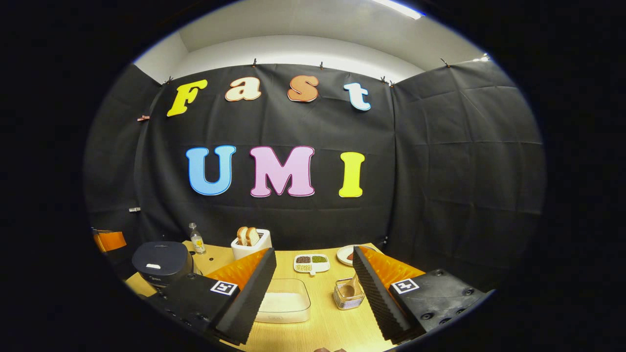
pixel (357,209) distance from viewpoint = 98.8 cm.
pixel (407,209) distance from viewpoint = 93.1 cm.
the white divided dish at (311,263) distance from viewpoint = 63.0 cm.
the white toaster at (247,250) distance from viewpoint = 49.8 cm.
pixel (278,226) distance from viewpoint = 86.4 cm.
